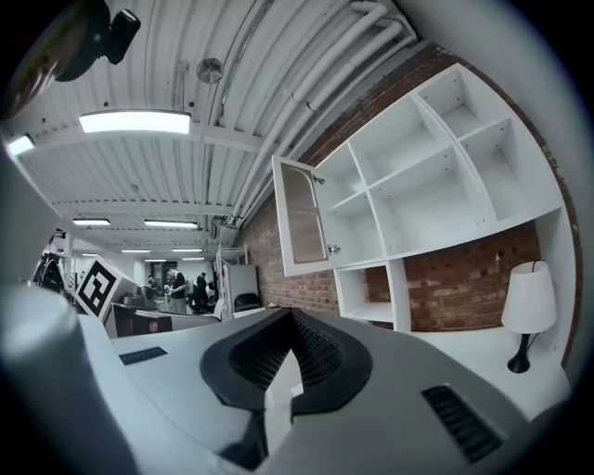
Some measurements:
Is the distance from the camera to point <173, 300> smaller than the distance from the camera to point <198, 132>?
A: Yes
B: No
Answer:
B
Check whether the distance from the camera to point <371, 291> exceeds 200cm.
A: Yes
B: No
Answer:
B
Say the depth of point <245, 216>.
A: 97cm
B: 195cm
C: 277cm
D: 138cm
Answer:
C
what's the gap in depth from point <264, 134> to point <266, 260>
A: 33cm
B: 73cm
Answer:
B
